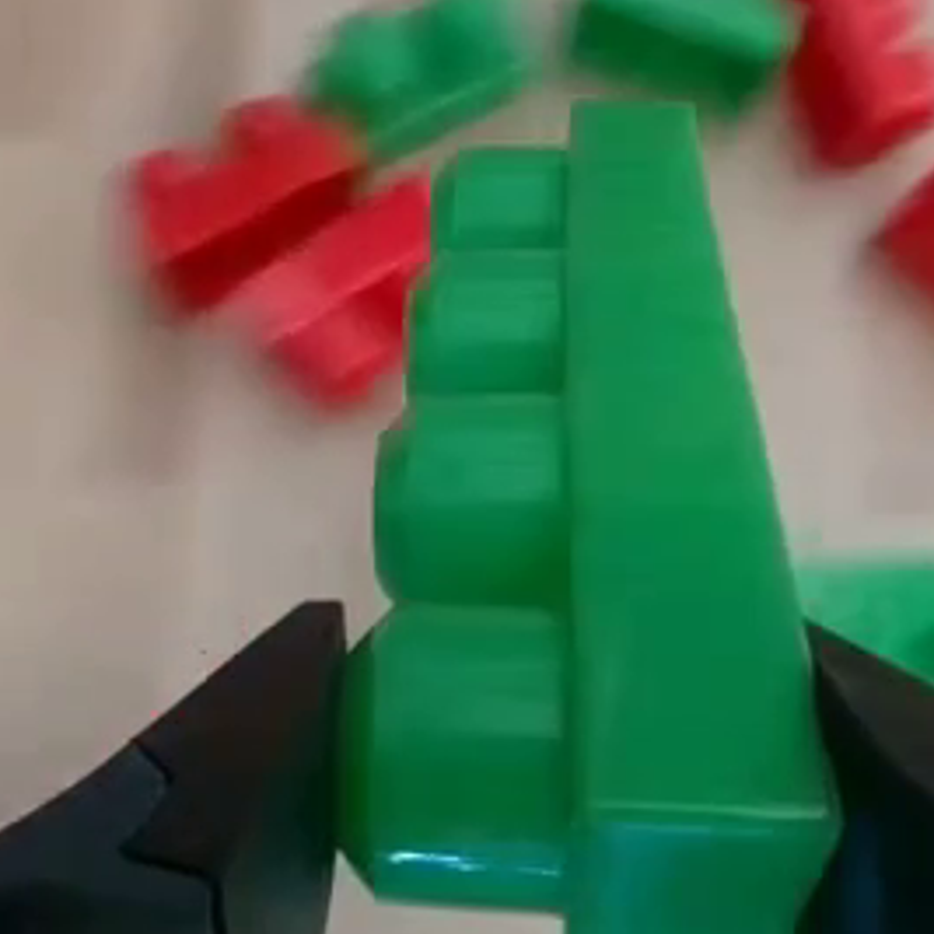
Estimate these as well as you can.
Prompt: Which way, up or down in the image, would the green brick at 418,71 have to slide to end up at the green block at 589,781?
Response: down

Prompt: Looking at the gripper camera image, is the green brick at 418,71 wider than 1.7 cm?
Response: yes

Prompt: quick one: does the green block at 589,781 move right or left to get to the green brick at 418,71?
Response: left

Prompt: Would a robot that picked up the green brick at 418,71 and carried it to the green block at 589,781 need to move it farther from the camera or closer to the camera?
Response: closer

